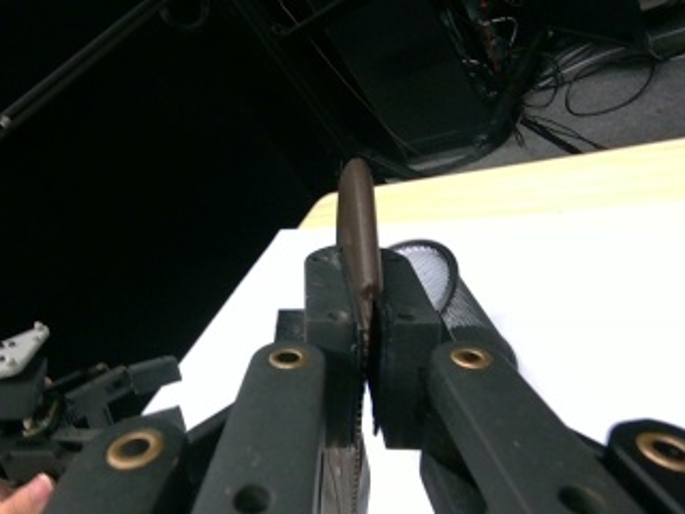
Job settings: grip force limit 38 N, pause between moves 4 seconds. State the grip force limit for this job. The grip force limit is 38 N.
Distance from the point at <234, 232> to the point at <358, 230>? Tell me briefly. That's roughly 4.7 ft.
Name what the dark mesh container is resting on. The white table surface
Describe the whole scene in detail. A black gripper with brass-coloured rings at its joints holds a slim object with a brown, rounded end. Beyond it are a white surface with a pale wood edge and a dark mesh container. The background is mostly black, with loose cables on a grey floor at the upper right and part of a hand at the lower left.
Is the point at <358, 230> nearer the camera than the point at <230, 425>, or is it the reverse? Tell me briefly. the point at <230, 425>
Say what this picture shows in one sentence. A black robotic gripper grips a slim brown object above a white table with a dark mesh container on it.
